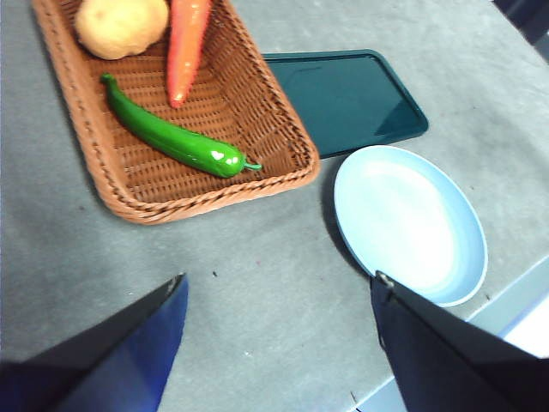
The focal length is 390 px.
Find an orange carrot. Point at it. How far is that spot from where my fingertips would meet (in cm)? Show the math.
Where the fingertips would meet: pixel (280, 285), depth ≈ 13.3 cm
Orange carrot: pixel (186, 44), depth ≈ 40.0 cm
Forward = object depth - fingertip depth = 40.0 - 13.3 = 26.7 cm
Right of the fingertips ≈ -9.6 cm
Down from the fingertips ≈ -19.3 cm
Straight-line distance = sqrt(forward^2 + right^2 + down^2) = sqrt(26.7^2 + (-9.6)^2 + (-19.3)^2) = 34.3 cm
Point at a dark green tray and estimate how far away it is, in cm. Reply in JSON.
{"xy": [343, 98], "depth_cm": 53.5}
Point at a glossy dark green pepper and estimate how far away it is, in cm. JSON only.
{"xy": [172, 134], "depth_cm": 34.9}
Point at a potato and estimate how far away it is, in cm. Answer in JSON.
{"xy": [121, 22], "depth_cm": 36.8}
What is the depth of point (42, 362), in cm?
7.2
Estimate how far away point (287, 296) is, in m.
0.358
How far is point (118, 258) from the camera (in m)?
0.319
